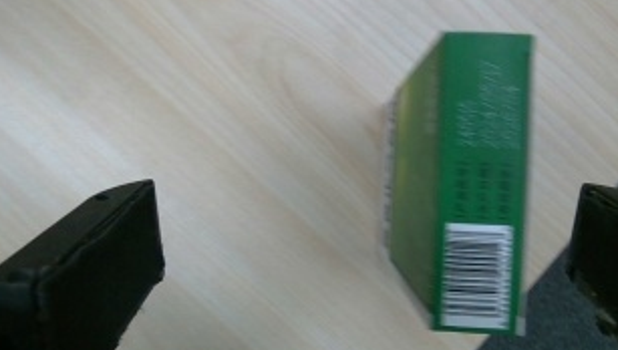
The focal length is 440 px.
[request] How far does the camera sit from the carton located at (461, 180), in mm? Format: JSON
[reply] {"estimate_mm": 130}
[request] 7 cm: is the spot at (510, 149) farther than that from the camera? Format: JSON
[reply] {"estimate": true}
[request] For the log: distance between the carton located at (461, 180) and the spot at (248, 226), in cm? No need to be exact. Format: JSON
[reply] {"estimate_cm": 17}
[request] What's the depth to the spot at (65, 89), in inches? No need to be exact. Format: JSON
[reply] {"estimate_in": 11}
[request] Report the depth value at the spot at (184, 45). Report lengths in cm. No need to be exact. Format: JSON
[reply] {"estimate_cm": 27}
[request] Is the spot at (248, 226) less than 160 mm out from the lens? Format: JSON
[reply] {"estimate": false}
